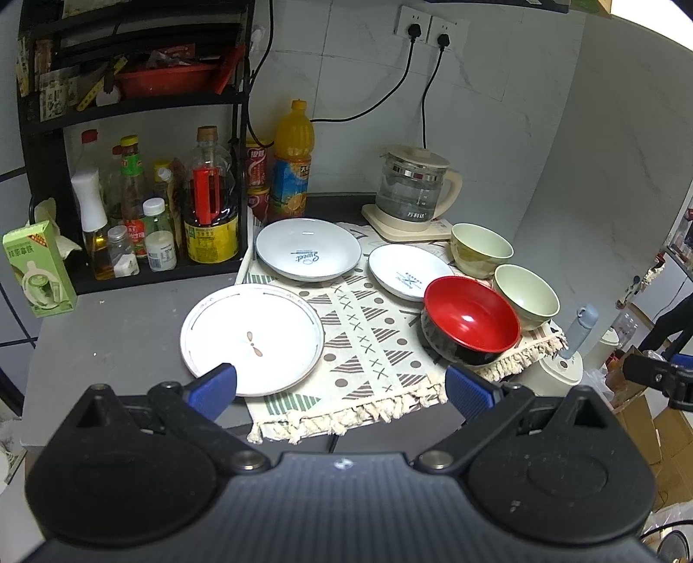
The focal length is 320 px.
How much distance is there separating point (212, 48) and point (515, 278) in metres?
0.77

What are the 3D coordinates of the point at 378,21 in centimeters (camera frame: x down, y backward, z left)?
(-59.3, -53.7, -8.4)

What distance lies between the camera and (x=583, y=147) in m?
0.88

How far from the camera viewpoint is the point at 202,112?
21.34 inches

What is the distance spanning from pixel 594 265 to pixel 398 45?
3.337ft

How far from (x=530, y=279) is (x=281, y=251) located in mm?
528

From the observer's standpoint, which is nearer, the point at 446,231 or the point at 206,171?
the point at 206,171

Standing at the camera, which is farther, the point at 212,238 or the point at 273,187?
the point at 273,187

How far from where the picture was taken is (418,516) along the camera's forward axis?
43mm

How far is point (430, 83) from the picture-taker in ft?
2.26

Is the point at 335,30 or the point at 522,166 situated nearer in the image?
the point at 335,30

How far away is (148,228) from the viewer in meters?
0.49

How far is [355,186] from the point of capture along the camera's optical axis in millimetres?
822

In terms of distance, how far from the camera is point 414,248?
26.87 inches

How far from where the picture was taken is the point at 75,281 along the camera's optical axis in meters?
0.46

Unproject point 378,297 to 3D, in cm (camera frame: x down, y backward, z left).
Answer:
(1.6, -58.2, -6.7)

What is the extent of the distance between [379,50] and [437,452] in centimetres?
78.4

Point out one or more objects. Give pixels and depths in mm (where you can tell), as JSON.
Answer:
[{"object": "small motif", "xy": [250, 338], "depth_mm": 463}, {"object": "glass kettle", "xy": [412, 190]}, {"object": "green carton", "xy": [37, 269]}, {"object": "orange juice bottle", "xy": [292, 160], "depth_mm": 614}, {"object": "counter", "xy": [113, 338], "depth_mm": 417}, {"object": "patterned fringed cloth", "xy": [368, 346], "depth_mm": 492}]
